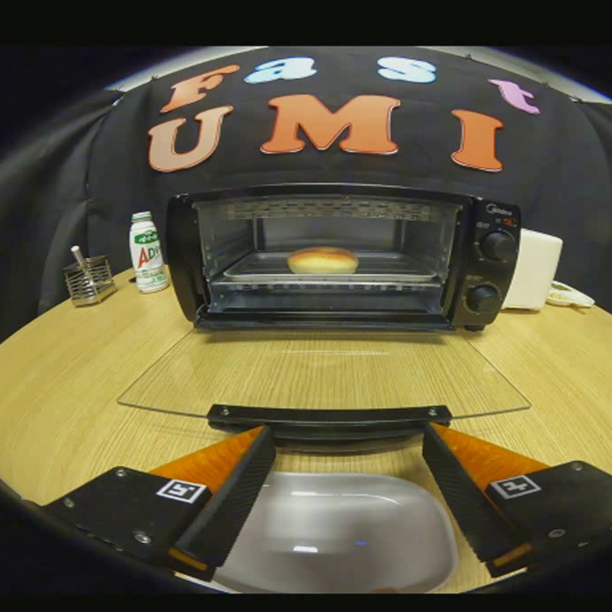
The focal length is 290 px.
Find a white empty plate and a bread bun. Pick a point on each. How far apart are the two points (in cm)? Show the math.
White empty plate: pixel (340, 535), depth ≈ 11.9 cm
Bread bun: pixel (322, 259), depth ≈ 30.4 cm
Offset across the image ≈ 21.5 cm
Depth offset = 30.4 - 11.9 = 18.5 cm
Distance = √(offset across the image² + depth offset²) = √(21.5² + 18.5²) = 28.4 cm
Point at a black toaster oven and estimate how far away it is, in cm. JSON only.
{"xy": [492, 267], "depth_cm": 26.2}
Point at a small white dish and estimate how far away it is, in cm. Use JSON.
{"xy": [568, 295], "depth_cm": 48.7}
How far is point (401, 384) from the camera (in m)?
0.249
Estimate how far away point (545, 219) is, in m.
0.667
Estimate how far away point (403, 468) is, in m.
0.168
